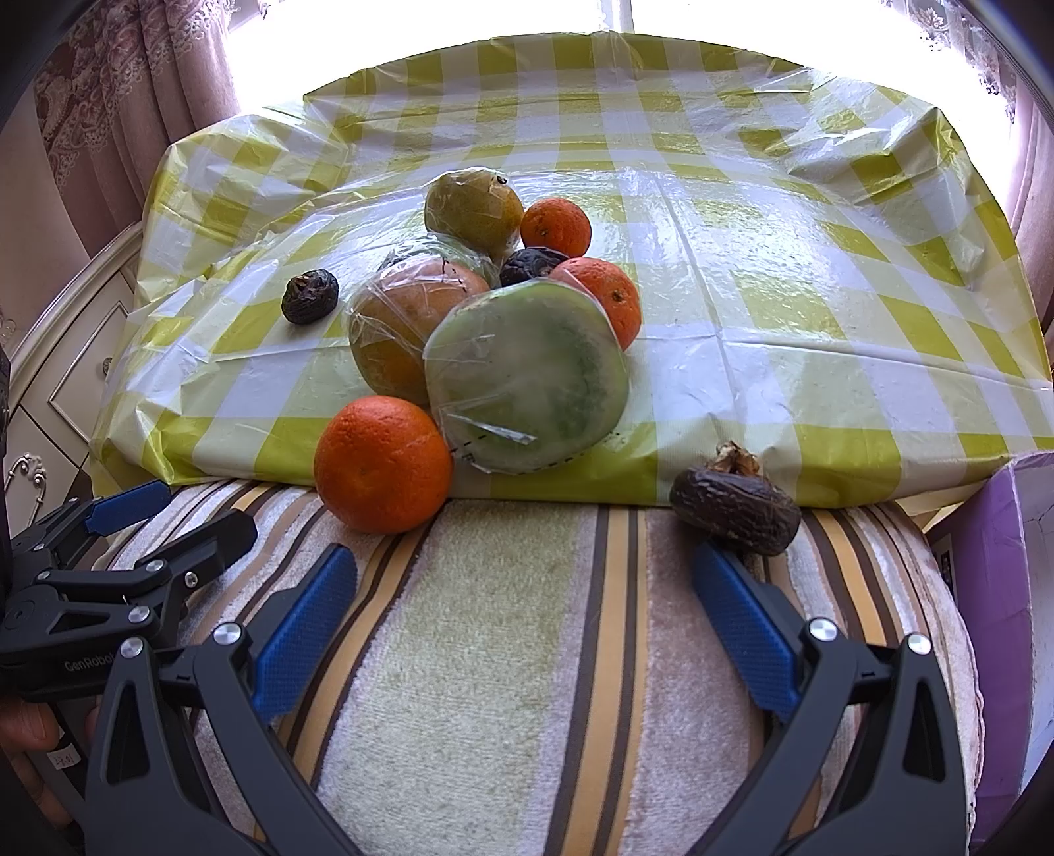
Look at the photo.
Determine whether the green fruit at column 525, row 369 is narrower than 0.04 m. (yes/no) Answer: No
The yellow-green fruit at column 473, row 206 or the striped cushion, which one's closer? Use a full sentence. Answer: Of the striped cushion and the yellow-green fruit at column 473, row 206, the one in front from the camera's view is the striped cushion.
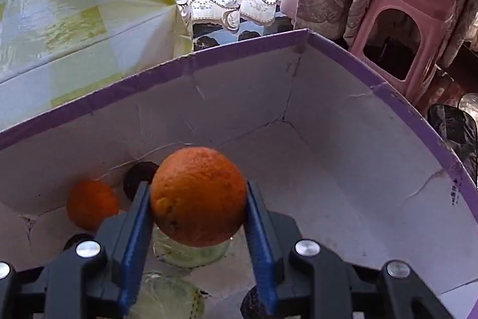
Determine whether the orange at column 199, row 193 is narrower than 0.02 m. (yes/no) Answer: No
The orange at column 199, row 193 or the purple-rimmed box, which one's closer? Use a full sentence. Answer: Of the purple-rimmed box and the orange at column 199, row 193, the one in front from the camera's view is the orange.
